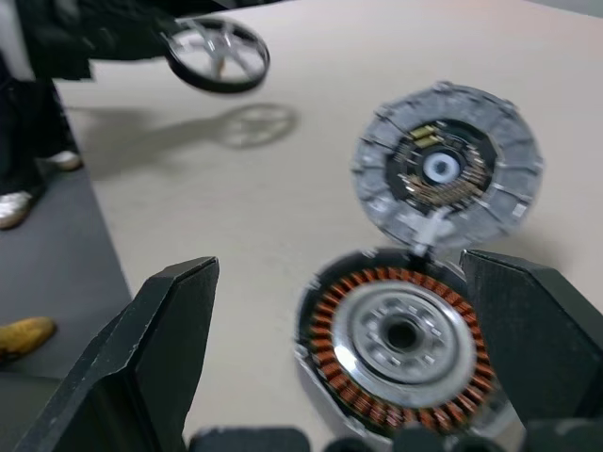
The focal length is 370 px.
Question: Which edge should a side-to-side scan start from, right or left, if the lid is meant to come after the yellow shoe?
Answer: Left

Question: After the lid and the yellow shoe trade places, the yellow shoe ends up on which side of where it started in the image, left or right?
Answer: Right

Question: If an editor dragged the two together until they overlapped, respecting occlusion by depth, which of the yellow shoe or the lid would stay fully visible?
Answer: The lid

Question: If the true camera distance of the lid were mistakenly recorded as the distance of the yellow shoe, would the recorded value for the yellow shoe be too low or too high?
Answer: Too low

